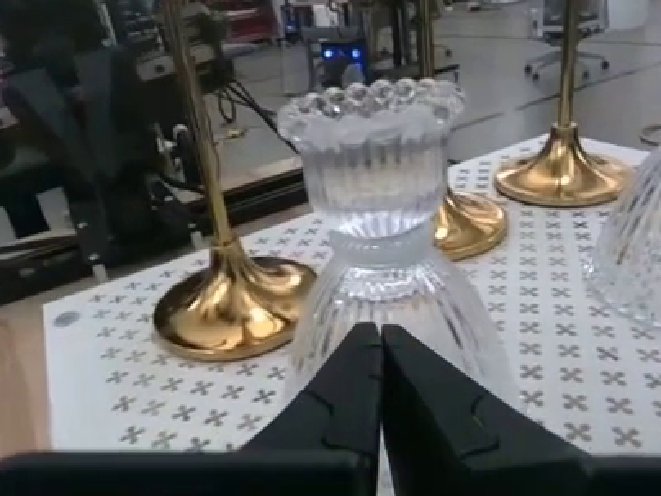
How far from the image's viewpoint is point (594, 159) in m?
0.27

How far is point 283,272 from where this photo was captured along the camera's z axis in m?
0.21

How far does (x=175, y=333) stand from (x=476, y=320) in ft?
0.38

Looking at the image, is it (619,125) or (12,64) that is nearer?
(12,64)

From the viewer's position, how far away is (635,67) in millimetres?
3587

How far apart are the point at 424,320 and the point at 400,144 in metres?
0.04

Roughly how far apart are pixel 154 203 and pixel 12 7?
302 mm

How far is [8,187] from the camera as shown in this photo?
0.74 metres

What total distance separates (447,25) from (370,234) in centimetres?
552.8

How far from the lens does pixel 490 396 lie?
0.236 feet

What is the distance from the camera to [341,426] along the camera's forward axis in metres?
0.06

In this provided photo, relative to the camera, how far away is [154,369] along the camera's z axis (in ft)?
0.61

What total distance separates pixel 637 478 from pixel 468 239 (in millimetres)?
199

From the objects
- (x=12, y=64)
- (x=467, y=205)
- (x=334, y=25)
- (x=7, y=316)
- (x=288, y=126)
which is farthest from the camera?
(x=334, y=25)

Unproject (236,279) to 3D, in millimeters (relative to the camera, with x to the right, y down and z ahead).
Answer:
(-35, 12, 200)

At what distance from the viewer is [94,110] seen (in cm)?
29.2

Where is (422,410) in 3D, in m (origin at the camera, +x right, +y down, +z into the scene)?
(0.012, 0.022, 0.071)

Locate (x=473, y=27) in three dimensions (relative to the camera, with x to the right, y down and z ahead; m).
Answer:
(1.363, -2.103, 5.080)

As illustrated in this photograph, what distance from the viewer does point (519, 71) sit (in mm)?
4647

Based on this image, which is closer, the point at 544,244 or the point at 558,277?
the point at 558,277

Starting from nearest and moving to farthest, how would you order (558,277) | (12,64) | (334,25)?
1. (558,277)
2. (12,64)
3. (334,25)

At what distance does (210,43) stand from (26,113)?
0.376 feet

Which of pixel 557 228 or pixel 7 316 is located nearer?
pixel 557 228
